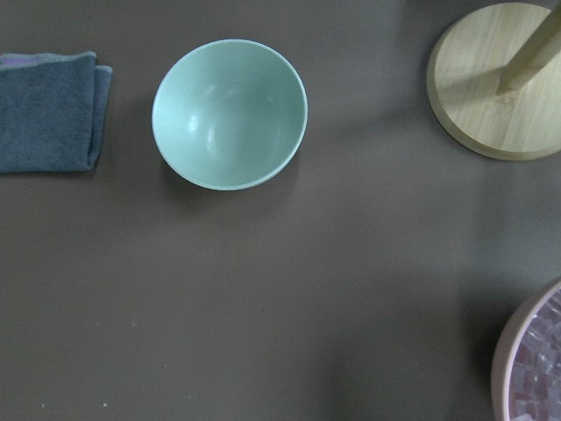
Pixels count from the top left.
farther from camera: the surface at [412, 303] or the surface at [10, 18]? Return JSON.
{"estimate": "surface at [10, 18]"}
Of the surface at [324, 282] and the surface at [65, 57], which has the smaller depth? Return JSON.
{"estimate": "surface at [324, 282]"}
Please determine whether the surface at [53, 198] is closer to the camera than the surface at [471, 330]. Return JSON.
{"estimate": false}
